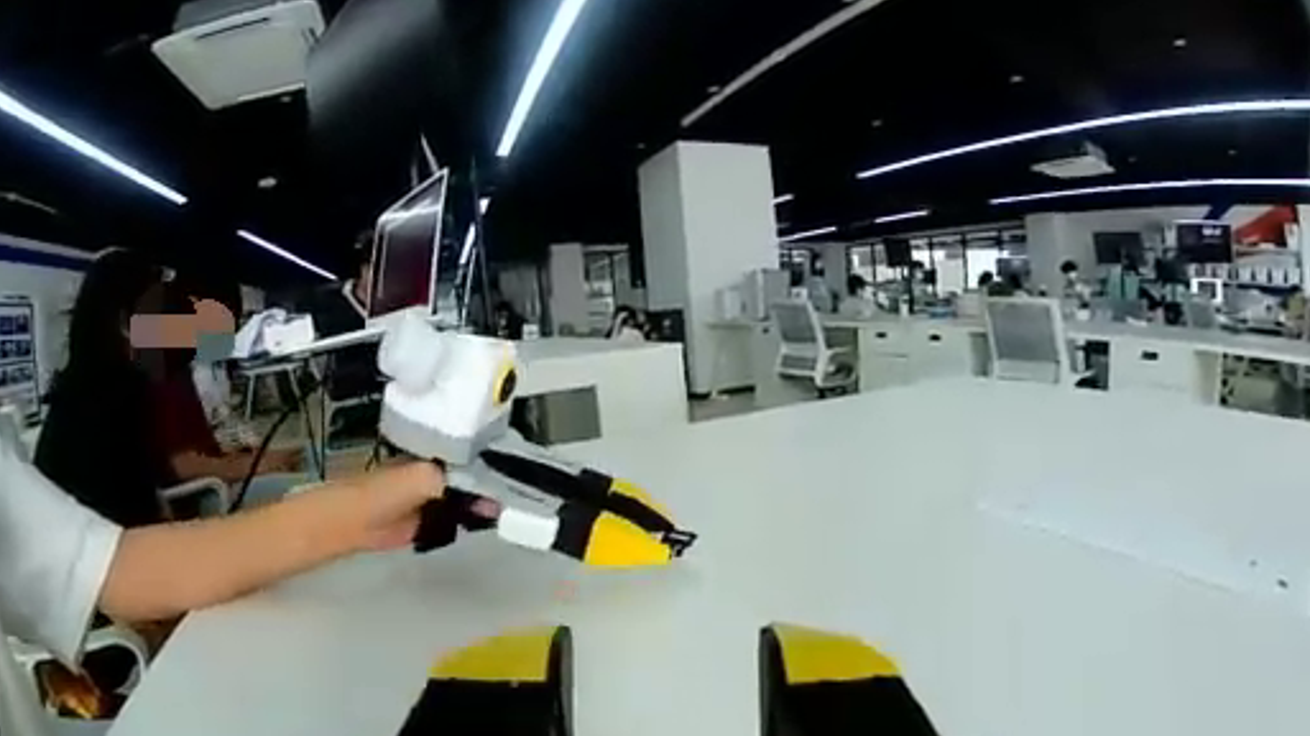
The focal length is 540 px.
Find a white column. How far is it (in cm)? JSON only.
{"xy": [703, 190], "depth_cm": 533.2}
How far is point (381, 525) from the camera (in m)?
0.286
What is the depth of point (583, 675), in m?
0.227
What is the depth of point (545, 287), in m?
5.831
